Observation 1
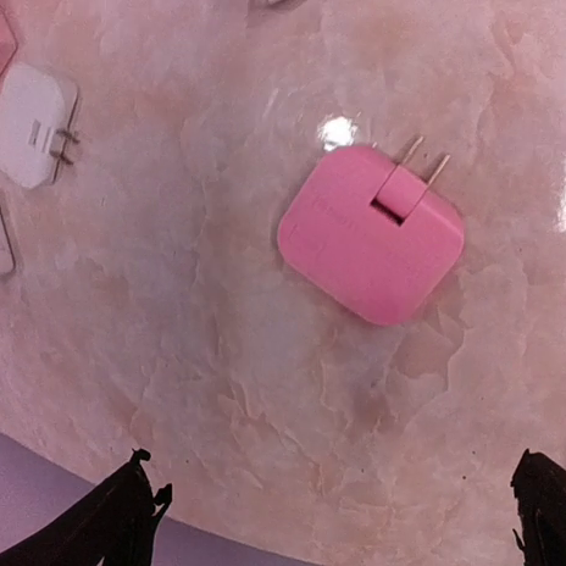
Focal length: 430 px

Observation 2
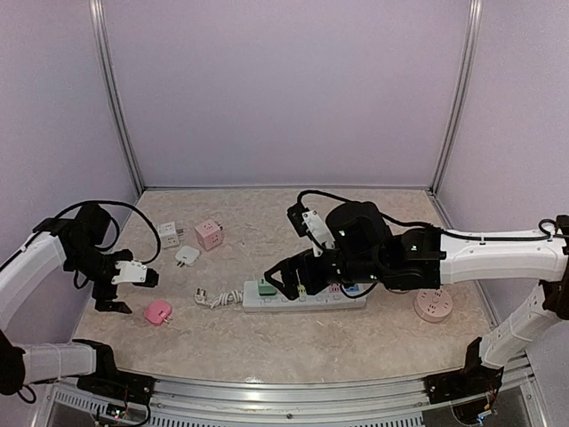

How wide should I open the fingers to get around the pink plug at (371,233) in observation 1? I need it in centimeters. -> 6.5 cm
